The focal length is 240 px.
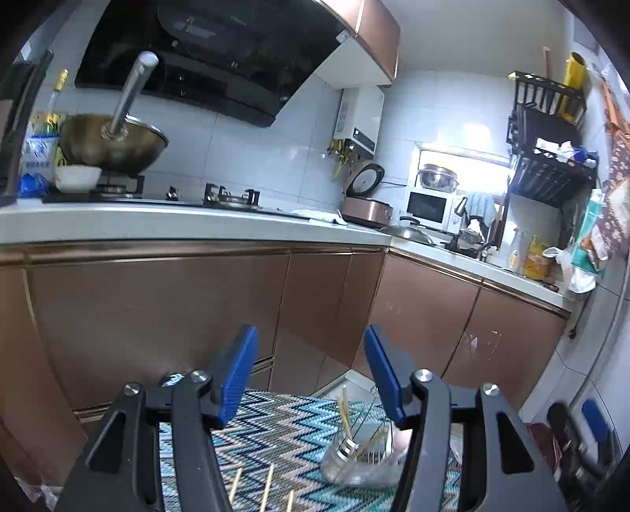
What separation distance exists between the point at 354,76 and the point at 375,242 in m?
0.962

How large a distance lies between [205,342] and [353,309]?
2.086 feet

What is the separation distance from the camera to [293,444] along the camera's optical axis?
0.333 m

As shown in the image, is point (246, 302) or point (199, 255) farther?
point (246, 302)

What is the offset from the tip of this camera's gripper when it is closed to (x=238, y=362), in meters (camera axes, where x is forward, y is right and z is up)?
(-0.040, -0.030, -0.005)

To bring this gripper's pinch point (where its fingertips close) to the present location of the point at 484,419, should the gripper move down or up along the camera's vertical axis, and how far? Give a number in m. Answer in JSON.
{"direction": "down", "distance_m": 0.017}

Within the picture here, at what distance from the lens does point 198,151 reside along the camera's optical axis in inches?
32.17

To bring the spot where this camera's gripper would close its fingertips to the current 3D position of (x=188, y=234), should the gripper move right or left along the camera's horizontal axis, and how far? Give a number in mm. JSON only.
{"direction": "left", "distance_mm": 205}

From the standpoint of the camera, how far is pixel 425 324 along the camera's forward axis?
933mm

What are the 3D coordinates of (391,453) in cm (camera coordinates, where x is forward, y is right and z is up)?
(23.6, 10.5, -24.9)

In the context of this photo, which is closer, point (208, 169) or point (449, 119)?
point (208, 169)

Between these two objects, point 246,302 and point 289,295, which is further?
point 289,295

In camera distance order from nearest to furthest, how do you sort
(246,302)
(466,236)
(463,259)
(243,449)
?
(243,449) < (246,302) < (463,259) < (466,236)

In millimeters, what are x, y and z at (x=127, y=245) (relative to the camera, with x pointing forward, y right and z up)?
(290, -280, 30)

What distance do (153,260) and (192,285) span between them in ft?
0.302

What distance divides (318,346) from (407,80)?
1936 mm

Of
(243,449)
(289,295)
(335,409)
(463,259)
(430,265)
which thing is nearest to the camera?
(243,449)

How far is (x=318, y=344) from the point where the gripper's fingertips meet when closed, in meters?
0.747

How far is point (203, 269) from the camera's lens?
413 mm

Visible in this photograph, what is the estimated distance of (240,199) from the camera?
0.725 m

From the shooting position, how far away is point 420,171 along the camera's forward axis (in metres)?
1.396

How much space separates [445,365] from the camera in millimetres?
866

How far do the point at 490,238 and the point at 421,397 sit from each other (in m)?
1.374

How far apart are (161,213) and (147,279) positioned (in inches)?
4.35

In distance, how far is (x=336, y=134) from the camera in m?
1.313

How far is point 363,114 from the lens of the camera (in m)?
1.279

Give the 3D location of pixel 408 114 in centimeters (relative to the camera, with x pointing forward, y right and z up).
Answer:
(140.6, 69.9, 109.2)
